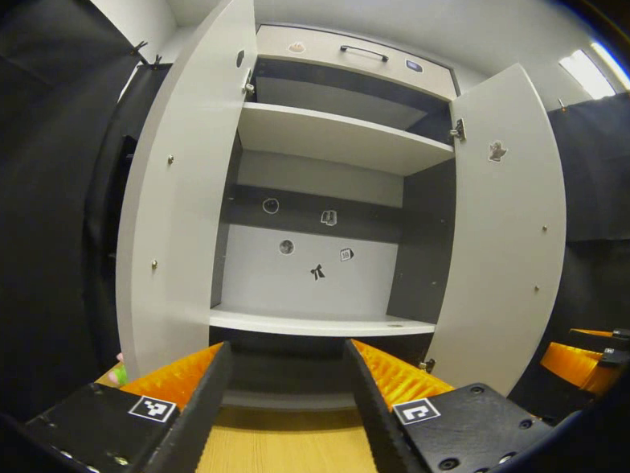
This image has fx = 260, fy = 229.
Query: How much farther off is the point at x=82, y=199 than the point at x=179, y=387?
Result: 50.7 centimetres
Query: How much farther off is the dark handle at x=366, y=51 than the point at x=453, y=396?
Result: 32.8 centimetres
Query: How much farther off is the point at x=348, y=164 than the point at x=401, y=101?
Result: 15.1 centimetres
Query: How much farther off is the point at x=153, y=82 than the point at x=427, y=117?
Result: 18.6 centimetres
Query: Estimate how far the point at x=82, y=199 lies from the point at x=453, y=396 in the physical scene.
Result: 100.3 centimetres
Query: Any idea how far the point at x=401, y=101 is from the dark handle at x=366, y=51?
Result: 15.7 centimetres
